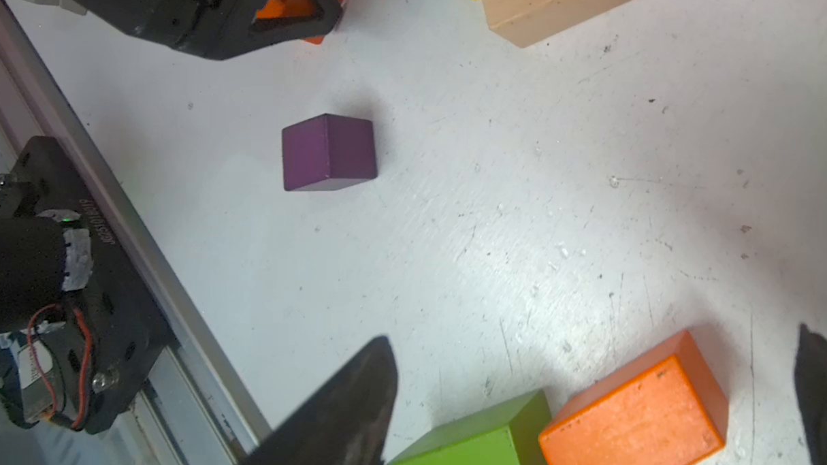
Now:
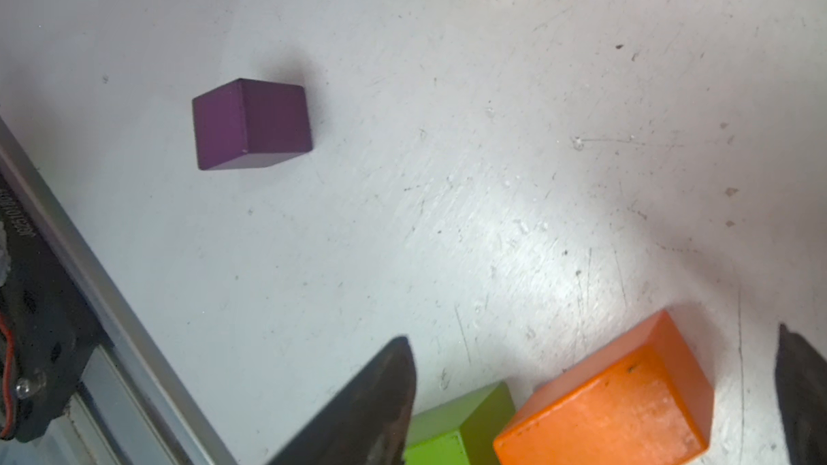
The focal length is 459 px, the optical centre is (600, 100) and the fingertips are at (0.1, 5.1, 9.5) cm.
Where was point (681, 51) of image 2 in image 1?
[704, 107]
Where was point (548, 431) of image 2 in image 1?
[587, 428]
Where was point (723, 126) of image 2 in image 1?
[739, 172]
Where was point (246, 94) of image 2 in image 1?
[329, 127]
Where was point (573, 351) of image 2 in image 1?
[605, 364]
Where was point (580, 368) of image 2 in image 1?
[611, 378]
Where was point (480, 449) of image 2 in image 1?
[526, 443]
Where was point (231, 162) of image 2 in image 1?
[312, 185]
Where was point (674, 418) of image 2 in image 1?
[697, 418]
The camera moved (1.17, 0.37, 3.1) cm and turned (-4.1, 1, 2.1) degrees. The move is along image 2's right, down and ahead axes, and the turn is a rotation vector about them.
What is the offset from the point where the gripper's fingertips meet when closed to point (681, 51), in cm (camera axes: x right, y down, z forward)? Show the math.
Same point in image 1: (704, 107)
Lens distortion: small, but non-square pixels can throw off triangulation
Depth ≈ 16.3 cm
Right of the camera = (x - centre x) × depth / focal length = (681 - 600) × 16.3 / 459 = 2.9 cm
Down from the camera = (y - centre y) × depth / focal length = (51 - 100) × 16.3 / 459 = -1.7 cm
Offset = (right, down, depth) - fingertips = (2.9, -1.7, 16.3) - (0.1, 5.1, 9.5) = (2.8, -6.8, 6.8) cm
Between the fingers? no
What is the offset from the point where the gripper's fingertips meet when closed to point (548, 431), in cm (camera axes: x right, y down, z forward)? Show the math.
Same point in image 1: (587, 428)
Lens distortion: small
Without the rotation = (587, 428) rotated by (4.1, -1, -2.1) degrees = (591, 381)
Disparity in y = 381 - 431 = -50 px
Pixels from centre = 381 - 100 = 281 px
Depth = (focal length × move down - pixels from centre × move ahead) / disparity = (459 × 0.37 - 281 × 3.1) / (-50) = (169.83 - 871.1) / (-50) = -701.27 / (-50) = 14.0 cm
Right of the camera ≈ -1.6 cm
Down from the camera ≈ 9.5 cm
Offset = (right, down, depth) - fingertips = (-1.6, 9.5, 14.0) - (0.1, 5.1, 9.5) = (-1.7, 4.4, 4.5) cm
Between the fingers? no
